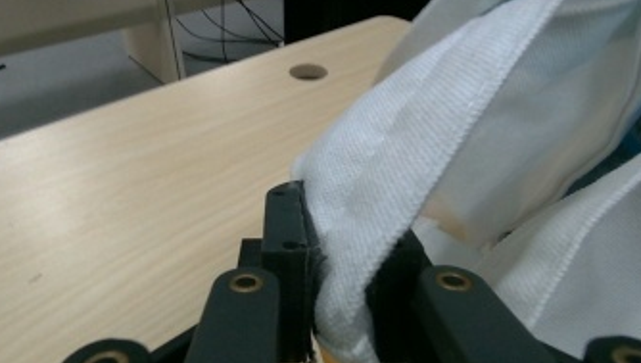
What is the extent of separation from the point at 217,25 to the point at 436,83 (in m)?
2.044

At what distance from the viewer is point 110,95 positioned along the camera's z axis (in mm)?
1637

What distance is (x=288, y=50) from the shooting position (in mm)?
589

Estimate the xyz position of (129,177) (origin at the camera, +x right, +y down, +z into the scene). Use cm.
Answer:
(-16.7, -0.3, 35.1)

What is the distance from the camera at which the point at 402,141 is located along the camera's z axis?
0.280ft

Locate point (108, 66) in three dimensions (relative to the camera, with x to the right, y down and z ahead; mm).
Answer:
(-981, -533, 1846)

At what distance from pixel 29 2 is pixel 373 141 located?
145.3 centimetres

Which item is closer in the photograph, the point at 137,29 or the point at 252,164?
the point at 252,164

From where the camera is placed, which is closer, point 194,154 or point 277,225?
point 277,225

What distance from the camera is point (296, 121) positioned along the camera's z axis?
0.439 metres

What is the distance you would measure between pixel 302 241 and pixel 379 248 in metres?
0.015

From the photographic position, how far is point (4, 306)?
0.802ft

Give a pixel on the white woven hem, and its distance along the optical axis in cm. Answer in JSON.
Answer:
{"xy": [344, 273], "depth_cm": 8.0}

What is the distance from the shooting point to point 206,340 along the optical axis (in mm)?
56

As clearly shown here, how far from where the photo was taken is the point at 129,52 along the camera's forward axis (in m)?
1.894

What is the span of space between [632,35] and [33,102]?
1.891 meters

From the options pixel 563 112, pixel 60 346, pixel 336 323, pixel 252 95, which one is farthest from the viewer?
pixel 252 95

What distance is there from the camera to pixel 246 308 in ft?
0.207
